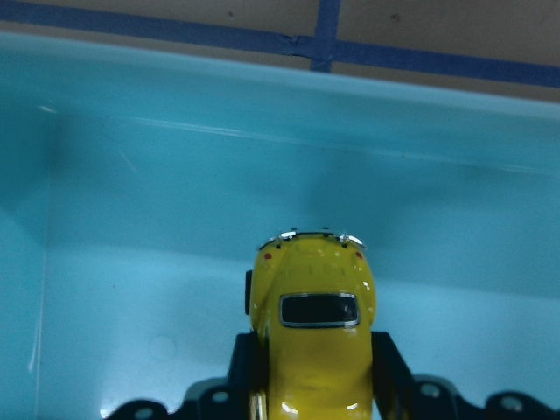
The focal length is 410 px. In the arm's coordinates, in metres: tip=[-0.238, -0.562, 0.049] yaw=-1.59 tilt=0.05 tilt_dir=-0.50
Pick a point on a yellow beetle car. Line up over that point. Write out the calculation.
Yellow beetle car: pixel (315, 324)
Going straight down, the gripper lands at: (311, 356)
Offset right in the picture ≈ -0.001 m
Offset up in the picture ≈ 0.022 m
Picture right, in the arm's axes = (cos(yaw), sin(yaw)) = (cos(-1.59), sin(-1.59)) = (-0.019, -1.000)
Picture up, in the arm's axes = (-sin(yaw), cos(yaw)) = (1.000, -0.019)
Move = offset right × picture right + offset up × picture up = -0.001 × (-0.019, -1.000) + 0.022 × (1.000, -0.019) = (0.022, 0.001) m
New position = tip + move = (-0.238, -0.562) + (0.022, 0.001) = (-0.216, -0.561) m
Length of the move = √(0.022² + 0.001²) = 0.022 m
Lined up already (within 0.02 m)? 0.022 ≥ 0.02, so no
